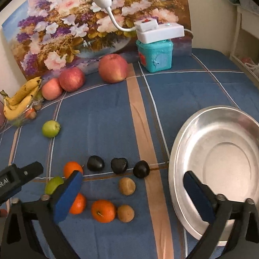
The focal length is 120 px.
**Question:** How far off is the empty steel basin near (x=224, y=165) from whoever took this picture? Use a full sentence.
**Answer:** From the viewpoint of this photo, the empty steel basin near (x=224, y=165) is 0.152 m away.

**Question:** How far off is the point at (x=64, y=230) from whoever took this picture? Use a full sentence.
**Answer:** From the viewpoint of this photo, the point at (x=64, y=230) is 0.140 m away.

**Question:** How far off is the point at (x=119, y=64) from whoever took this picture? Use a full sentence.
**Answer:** From the viewpoint of this photo, the point at (x=119, y=64) is 0.254 m away.

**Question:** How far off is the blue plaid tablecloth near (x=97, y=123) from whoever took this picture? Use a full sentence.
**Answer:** From the viewpoint of this photo, the blue plaid tablecloth near (x=97, y=123) is 0.234 m away.

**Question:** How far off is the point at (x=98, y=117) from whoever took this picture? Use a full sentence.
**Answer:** From the viewpoint of this photo, the point at (x=98, y=117) is 0.240 m away.

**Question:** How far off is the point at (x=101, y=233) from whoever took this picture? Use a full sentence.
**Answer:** From the viewpoint of this photo, the point at (x=101, y=233) is 0.135 m away.

